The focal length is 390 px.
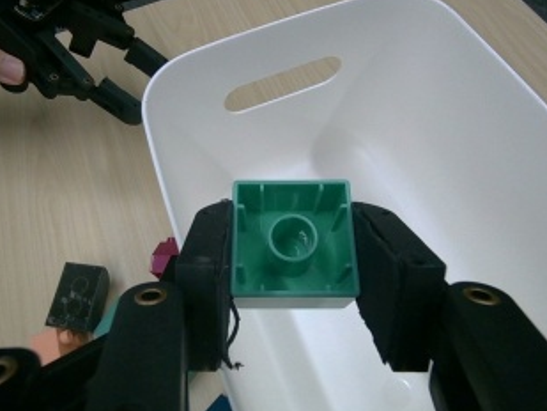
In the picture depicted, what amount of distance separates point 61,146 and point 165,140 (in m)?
0.202

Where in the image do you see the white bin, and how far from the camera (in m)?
[450,146], 0.256 m

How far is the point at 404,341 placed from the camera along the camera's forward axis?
78mm

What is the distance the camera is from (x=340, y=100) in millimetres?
294

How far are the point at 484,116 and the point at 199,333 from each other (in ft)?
0.699

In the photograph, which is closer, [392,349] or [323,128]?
[392,349]

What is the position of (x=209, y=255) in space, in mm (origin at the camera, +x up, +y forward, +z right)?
(-10, 75, -13)

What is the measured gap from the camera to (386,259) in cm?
7.9

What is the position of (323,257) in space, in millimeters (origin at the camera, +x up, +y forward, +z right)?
(-14, 104, 13)

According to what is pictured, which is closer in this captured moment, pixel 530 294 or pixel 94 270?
pixel 530 294

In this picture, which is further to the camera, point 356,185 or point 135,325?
point 356,185

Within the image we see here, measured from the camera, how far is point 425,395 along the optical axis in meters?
0.263

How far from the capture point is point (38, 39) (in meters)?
0.259

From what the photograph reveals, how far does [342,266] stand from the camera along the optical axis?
96 mm

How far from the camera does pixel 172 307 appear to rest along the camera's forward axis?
0.065 m

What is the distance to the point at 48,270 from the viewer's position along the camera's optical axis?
0.307 meters

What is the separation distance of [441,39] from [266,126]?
125 millimetres

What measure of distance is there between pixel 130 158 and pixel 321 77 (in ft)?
0.667
